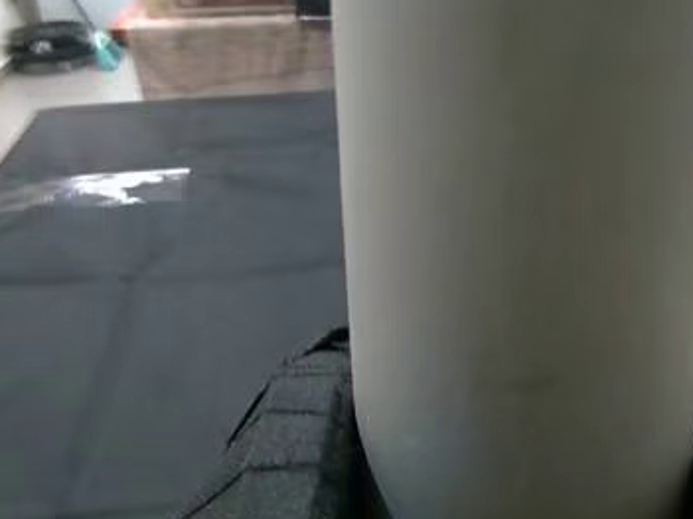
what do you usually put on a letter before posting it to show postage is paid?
A stamp
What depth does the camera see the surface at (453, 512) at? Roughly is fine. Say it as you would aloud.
Three inches.
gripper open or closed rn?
Can't tell from this view
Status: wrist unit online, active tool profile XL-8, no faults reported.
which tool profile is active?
The active tool profile is XL-8.
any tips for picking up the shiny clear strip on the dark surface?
It looks thin and flat, so lift it gently from an edge and expect glare to confuse the camera.
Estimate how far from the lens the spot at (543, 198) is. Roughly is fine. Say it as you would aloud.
Two inches.
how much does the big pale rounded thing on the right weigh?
Can't tell its weight from a photo.
